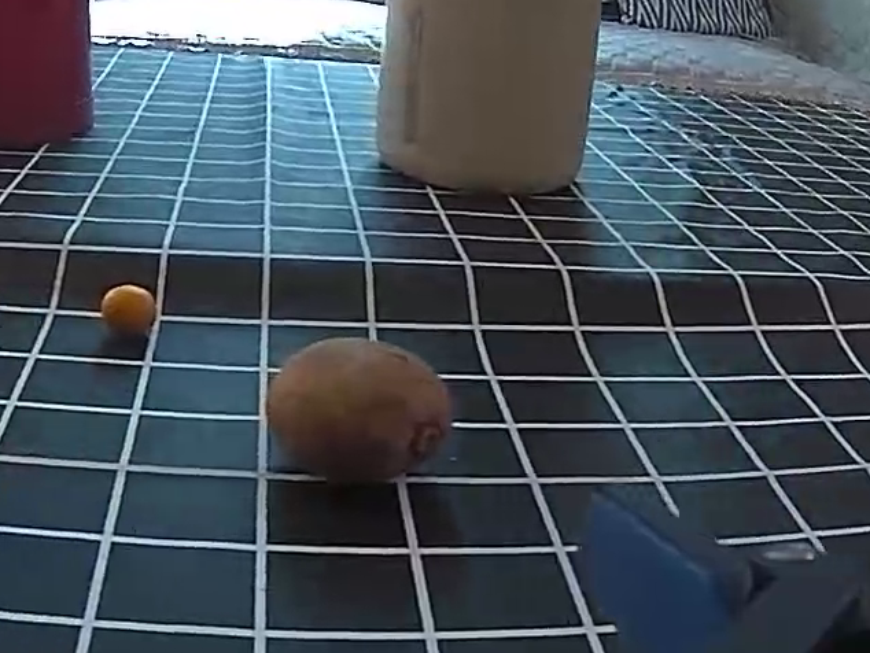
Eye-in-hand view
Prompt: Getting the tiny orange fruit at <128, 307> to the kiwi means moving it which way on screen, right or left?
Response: Right.

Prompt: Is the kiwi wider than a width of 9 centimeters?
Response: No.

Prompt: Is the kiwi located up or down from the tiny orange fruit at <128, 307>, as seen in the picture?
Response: Down.

